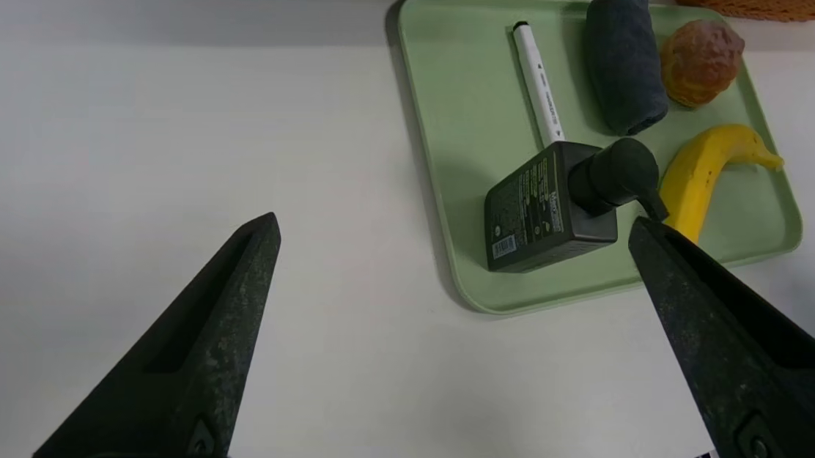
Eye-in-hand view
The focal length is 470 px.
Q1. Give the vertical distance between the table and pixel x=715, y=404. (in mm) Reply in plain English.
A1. Pixel x=715, y=404 is 242mm above the table.

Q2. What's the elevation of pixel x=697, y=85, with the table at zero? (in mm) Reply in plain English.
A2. Relative to the table, the height of pixel x=697, y=85 is 30mm.

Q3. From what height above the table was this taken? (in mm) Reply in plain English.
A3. The camera is 315mm above the table.

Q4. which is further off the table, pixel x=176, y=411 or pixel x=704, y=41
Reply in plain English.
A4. The one that's higher is pixel x=176, y=411.

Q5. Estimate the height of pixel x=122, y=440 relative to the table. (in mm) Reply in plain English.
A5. Relative to the table, the height of pixel x=122, y=440 is 238mm.

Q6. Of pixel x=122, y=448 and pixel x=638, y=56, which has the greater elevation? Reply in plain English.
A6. Of pixel x=122, y=448 and pixel x=638, y=56, pixel x=122, y=448 is higher.

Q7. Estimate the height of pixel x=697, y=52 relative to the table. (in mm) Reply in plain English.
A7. Measured up from the table, pixel x=697, y=52 is at 45mm.

